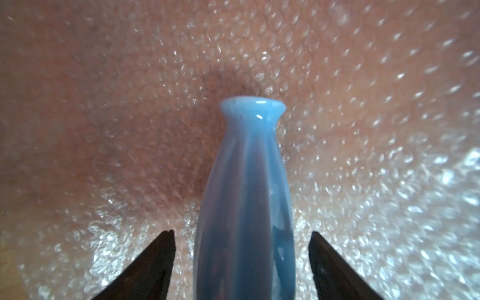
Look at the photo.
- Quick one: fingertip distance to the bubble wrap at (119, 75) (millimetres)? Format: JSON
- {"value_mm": 125}
